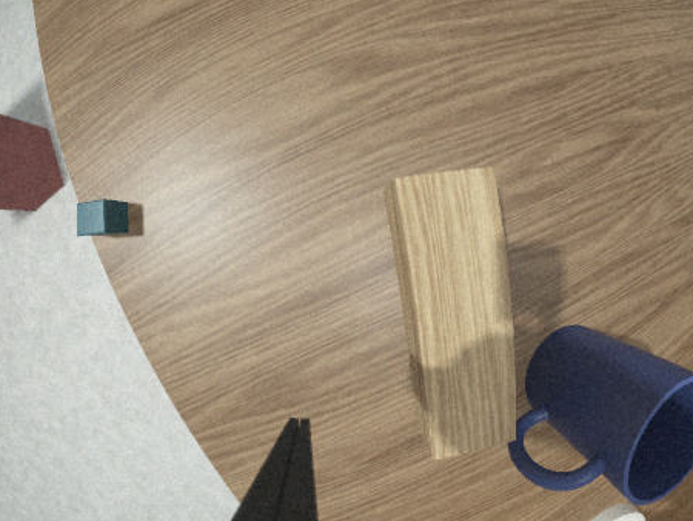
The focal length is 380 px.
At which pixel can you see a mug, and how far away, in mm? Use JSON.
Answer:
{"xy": [613, 413], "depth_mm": 136}

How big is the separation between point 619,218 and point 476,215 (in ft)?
0.472

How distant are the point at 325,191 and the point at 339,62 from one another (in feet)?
0.277

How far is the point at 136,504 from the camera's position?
1163 mm

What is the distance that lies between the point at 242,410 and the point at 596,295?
25.7cm

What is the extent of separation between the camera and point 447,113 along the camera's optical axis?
219mm

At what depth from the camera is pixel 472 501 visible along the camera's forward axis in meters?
0.234

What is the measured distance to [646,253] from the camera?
22.6cm

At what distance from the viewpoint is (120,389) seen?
3.721ft

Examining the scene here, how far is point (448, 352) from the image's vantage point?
17.8cm

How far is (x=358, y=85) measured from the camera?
217 millimetres

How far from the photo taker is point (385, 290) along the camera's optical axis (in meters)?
0.224

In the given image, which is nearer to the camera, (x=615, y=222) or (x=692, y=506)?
(x=615, y=222)

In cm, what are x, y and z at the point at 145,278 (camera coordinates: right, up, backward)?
(-13.0, -0.9, -22.1)

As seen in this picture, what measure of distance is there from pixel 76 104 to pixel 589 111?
1.208ft

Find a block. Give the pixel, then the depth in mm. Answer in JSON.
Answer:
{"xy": [102, 218], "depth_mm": 190}

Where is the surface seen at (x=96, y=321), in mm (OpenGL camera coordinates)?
(-883, -193, -1120)
